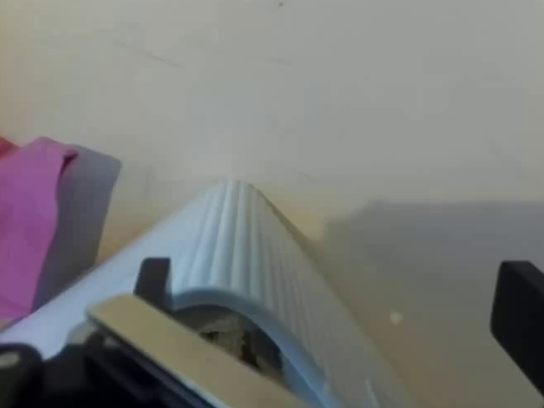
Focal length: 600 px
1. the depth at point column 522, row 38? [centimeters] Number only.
29.9
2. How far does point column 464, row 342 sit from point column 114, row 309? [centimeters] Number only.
27.8
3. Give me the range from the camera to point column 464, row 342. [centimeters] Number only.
35.0
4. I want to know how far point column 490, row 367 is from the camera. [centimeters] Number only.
35.6
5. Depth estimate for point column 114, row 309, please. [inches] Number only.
4.5
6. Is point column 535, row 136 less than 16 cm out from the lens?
No
